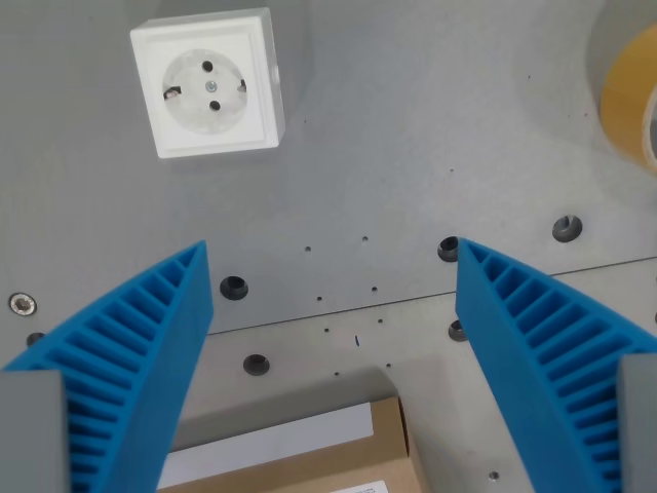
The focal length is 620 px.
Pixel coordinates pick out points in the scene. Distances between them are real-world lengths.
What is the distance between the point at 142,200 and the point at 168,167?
27 millimetres

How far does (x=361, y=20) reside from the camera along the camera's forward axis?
1.079 ft

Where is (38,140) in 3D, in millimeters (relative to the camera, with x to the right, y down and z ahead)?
(-165, -64, 353)

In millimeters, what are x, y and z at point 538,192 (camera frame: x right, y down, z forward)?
(124, -36, 373)

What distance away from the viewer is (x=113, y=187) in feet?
1.201

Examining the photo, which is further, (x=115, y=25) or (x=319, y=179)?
(x=319, y=179)

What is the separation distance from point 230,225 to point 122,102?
0.092m

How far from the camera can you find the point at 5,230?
37.6 cm

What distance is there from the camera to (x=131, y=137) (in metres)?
0.353

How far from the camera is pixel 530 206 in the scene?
37.7cm

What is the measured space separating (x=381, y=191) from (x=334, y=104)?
0.059 metres

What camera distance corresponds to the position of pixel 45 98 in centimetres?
34.3

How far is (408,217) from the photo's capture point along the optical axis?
379 millimetres

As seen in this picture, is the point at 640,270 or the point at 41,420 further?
the point at 640,270

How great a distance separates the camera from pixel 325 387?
0.433 m

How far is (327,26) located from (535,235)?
0.177 metres

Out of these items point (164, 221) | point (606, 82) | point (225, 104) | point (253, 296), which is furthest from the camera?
point (253, 296)
